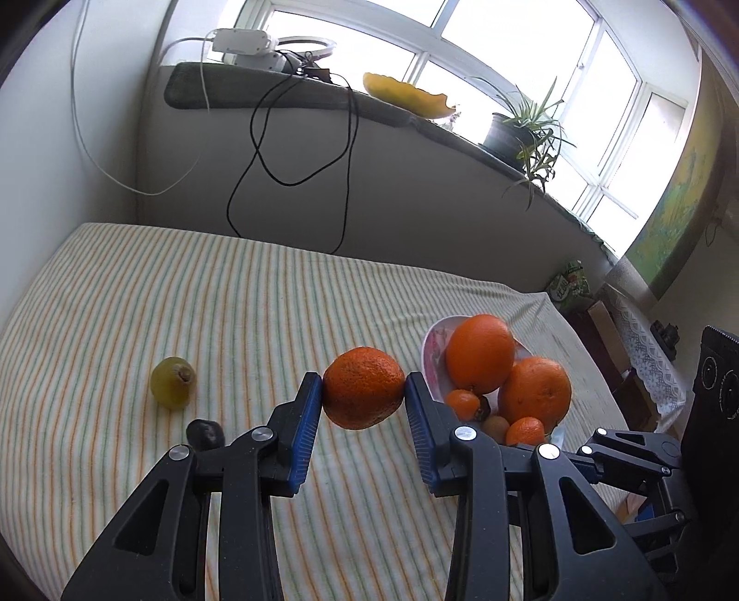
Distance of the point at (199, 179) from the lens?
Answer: 15.5 inches
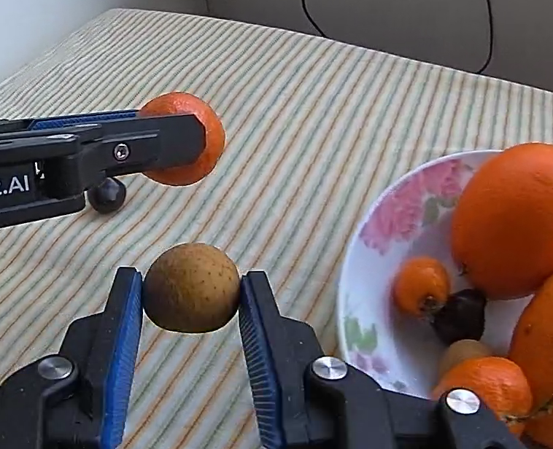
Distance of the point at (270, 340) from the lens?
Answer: 3.7 inches
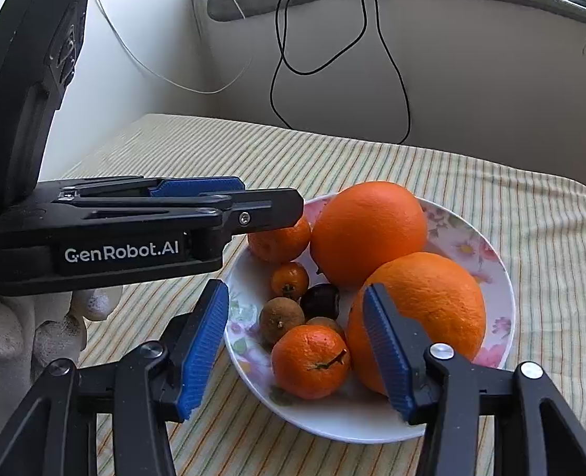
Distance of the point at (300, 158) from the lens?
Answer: 13.3 inches
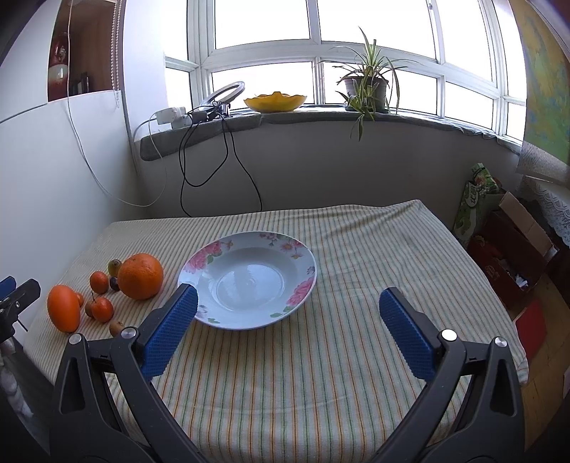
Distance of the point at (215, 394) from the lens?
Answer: 6.1 inches
